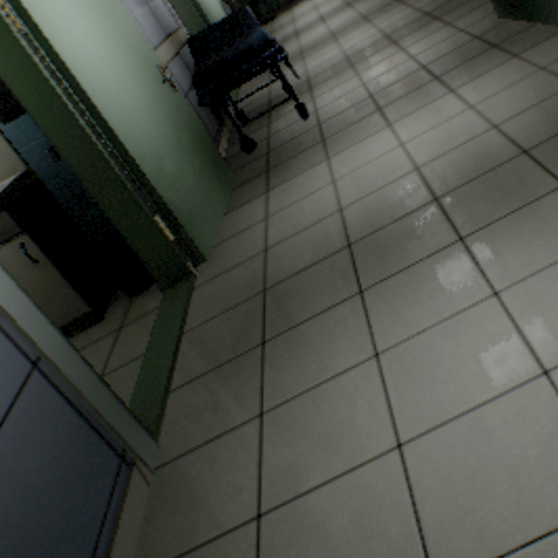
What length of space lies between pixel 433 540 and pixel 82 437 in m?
1.31

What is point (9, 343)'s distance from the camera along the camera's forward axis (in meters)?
2.38

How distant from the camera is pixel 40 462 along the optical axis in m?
2.24

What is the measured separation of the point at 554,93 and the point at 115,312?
9.86 feet

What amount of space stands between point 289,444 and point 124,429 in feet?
2.23

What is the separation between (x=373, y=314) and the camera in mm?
2755

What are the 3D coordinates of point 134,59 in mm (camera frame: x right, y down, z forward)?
(-946, -1507, 4615)

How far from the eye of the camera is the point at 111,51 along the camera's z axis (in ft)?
14.2

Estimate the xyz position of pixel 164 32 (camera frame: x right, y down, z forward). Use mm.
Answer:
(-1110, -2501, 6770)

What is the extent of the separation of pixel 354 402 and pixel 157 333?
1.66 meters

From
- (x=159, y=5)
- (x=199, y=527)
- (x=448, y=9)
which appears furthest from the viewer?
(x=159, y=5)

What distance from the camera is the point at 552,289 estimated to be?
88.0 inches

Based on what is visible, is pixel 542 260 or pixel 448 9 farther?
pixel 448 9

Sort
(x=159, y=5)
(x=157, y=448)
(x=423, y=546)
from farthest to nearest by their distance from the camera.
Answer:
(x=159, y=5) → (x=157, y=448) → (x=423, y=546)

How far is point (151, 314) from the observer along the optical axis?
4.11 metres

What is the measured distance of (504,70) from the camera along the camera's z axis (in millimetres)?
4282

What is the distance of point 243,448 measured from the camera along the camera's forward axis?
253 cm

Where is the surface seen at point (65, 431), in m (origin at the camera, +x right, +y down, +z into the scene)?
(-0.70, 0.50, 2.42)

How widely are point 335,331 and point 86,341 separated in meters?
2.06

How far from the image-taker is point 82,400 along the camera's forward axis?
2563mm

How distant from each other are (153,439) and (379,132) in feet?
8.94

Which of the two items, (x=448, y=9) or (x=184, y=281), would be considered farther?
(x=448, y=9)

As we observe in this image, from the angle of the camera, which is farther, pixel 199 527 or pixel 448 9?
pixel 448 9
